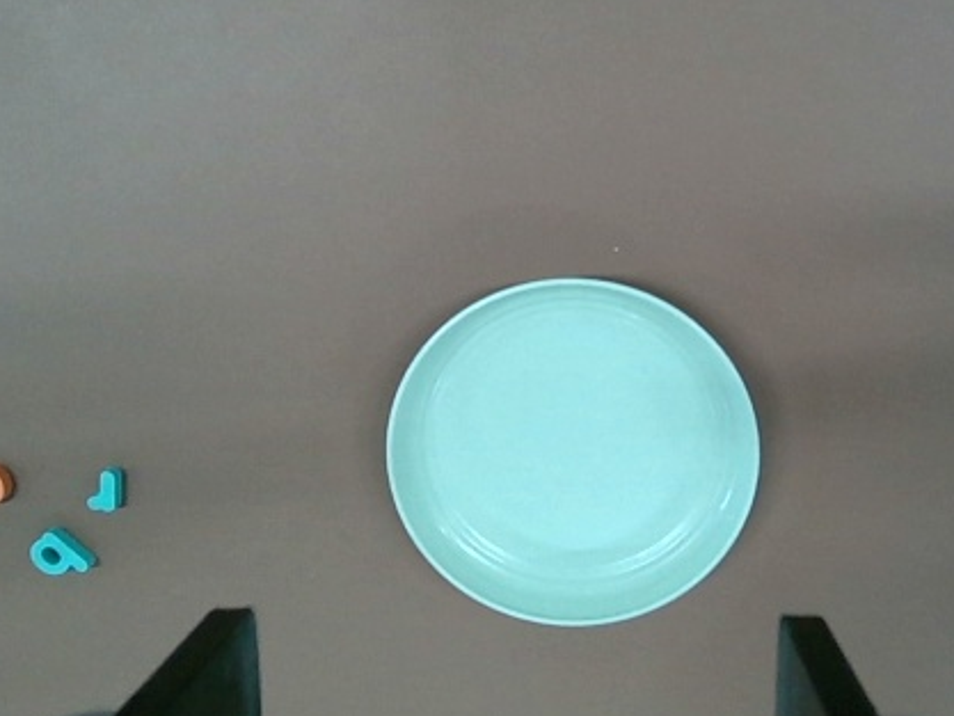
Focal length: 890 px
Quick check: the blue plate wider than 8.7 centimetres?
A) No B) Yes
B) Yes
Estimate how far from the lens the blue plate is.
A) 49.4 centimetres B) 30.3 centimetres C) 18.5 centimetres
A) 49.4 centimetres
